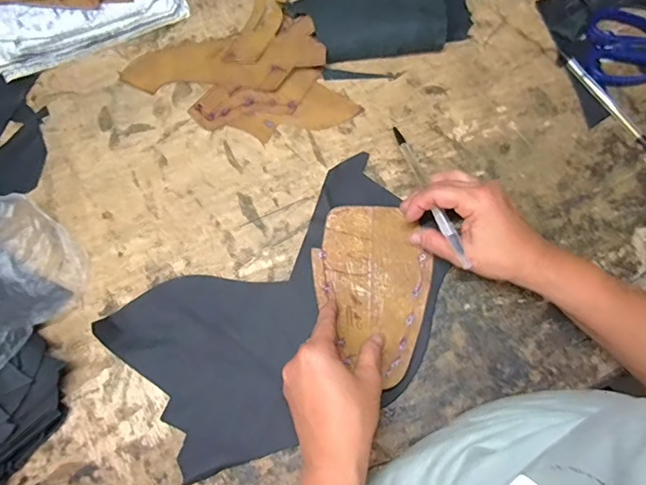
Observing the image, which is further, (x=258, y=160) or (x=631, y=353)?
(x=258, y=160)

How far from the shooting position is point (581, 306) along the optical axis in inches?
13.92

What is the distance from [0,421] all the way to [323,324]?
259 mm

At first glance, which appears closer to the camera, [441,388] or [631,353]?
[631,353]

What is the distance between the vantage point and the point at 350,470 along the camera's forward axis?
0.299 metres

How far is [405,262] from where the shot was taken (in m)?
0.422

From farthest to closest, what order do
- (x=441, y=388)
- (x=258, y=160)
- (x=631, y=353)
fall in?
(x=258, y=160)
(x=441, y=388)
(x=631, y=353)

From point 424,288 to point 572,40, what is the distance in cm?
29.6

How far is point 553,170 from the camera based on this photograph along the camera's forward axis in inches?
17.40

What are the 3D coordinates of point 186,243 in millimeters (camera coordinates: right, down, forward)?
(-125, 2, 438)

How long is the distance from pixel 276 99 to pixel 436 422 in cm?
33.5

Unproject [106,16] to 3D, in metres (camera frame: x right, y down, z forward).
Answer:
(-0.212, -0.222, 0.476)

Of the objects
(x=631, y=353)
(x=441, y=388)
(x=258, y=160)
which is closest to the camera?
(x=631, y=353)

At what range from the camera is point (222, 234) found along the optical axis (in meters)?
0.439

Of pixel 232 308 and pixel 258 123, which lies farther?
pixel 258 123

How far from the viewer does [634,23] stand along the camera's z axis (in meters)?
0.469

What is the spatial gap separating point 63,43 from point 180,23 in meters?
0.114

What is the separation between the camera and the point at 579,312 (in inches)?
14.02

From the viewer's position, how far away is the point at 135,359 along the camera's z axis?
0.408 metres

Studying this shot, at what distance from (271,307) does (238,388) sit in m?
0.074

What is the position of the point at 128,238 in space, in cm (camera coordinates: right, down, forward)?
(-17.8, -0.3, 44.0)

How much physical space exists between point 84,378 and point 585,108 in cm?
52.7

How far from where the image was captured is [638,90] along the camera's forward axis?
0.458 meters
